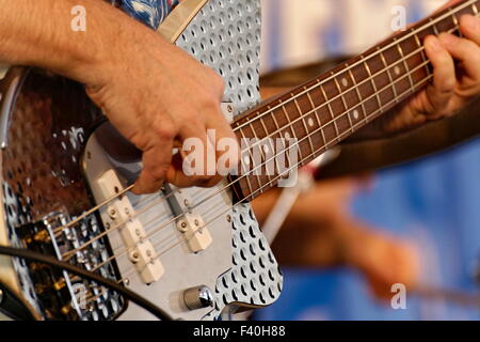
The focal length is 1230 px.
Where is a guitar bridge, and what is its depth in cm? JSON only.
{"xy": [66, 284], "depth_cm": 90.3}
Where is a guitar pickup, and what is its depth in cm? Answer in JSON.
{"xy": [128, 227], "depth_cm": 96.3}
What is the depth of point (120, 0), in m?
1.02
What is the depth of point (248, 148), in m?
1.04
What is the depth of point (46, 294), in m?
0.90
